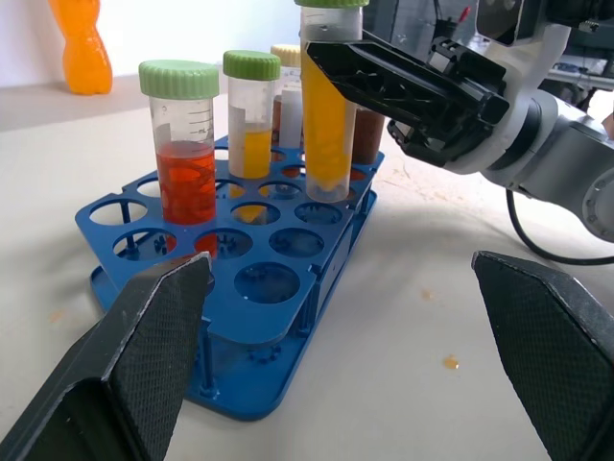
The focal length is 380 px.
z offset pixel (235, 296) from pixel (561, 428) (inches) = 3.4
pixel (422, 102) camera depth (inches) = 7.3
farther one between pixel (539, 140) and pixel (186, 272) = pixel (539, 140)
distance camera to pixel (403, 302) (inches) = 9.1
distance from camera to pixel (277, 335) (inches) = 5.5
